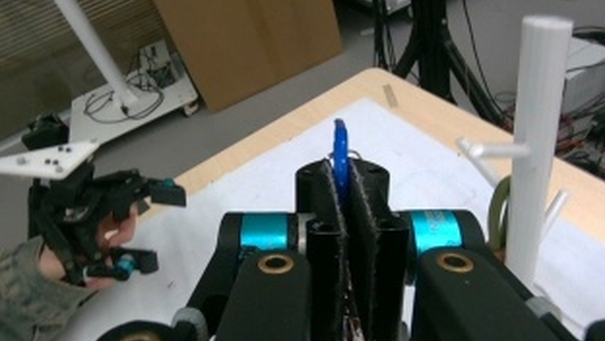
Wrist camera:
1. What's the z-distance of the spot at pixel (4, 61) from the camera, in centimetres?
207.8
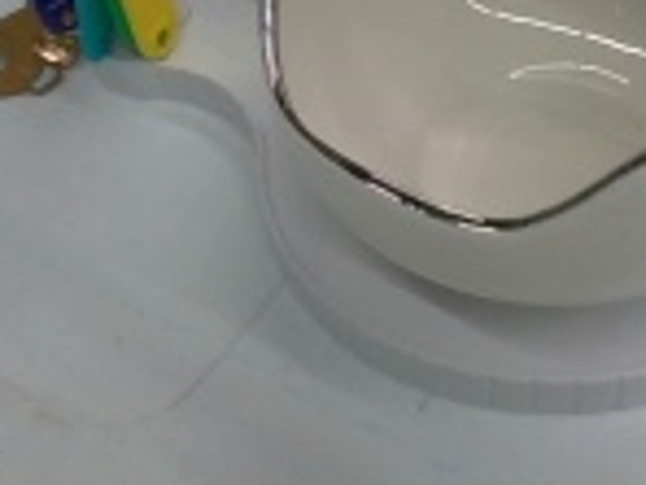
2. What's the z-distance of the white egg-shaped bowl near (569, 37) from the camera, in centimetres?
26.3
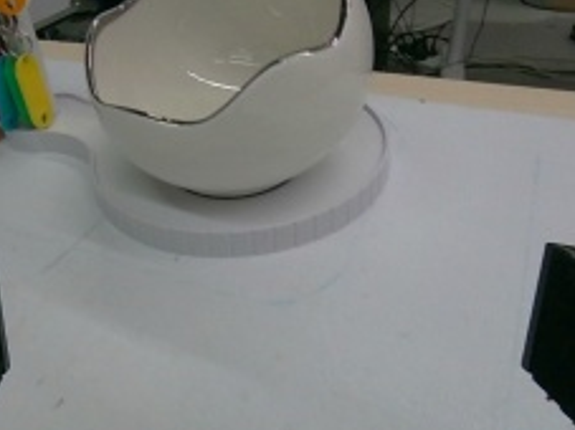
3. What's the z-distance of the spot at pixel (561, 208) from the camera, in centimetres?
28.4
